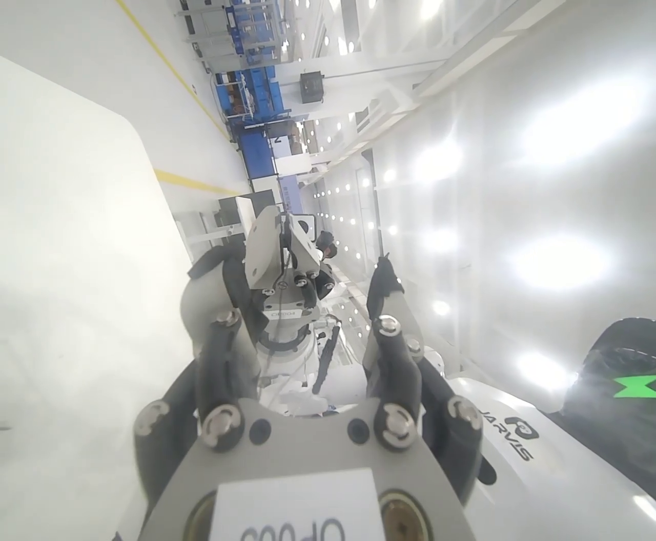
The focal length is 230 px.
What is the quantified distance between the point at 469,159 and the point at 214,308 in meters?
4.198

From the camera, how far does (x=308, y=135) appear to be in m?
6.807

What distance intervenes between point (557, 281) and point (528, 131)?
1.581 metres

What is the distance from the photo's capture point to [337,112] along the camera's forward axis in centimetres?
501.7

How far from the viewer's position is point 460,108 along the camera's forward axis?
11.076 ft

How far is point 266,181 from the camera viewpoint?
6.130 m

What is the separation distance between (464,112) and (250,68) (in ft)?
14.541

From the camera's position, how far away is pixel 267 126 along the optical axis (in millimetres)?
5650

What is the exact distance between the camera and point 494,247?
316.4cm

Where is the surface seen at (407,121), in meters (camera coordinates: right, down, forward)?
(1.842, -2.956, 4.594)

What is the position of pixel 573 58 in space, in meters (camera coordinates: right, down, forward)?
(2.357, -1.918, 2.083)

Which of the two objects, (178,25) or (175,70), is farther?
(178,25)

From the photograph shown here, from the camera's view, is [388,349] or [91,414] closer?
[388,349]

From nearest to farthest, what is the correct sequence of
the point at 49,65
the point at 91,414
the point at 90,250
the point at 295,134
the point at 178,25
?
the point at 91,414, the point at 90,250, the point at 49,65, the point at 178,25, the point at 295,134

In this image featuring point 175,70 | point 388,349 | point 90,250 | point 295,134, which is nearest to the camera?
point 388,349

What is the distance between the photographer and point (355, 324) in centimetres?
661.6

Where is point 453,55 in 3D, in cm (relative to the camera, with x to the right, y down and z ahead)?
(179.4, -277.2, 296.4)

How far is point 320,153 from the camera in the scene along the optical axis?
680.5 centimetres

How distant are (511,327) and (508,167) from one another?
7.392 ft

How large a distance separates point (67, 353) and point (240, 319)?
30.4 cm

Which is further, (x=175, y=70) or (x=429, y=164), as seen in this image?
(x=429, y=164)

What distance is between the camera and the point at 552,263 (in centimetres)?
234.0

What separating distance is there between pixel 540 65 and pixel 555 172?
3.710 feet
